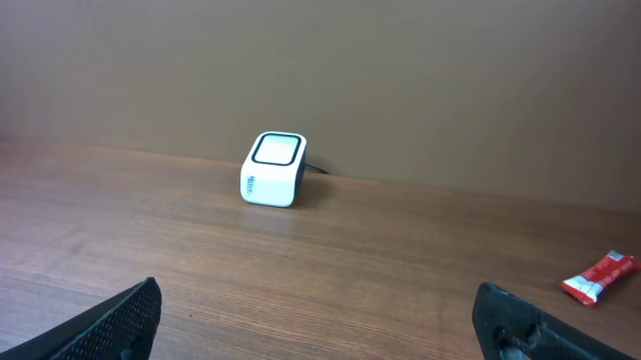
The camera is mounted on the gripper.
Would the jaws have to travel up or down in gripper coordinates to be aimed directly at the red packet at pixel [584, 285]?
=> Down
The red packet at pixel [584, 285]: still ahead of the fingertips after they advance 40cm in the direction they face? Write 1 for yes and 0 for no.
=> 0
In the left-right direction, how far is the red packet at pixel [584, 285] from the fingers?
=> Right by 12in
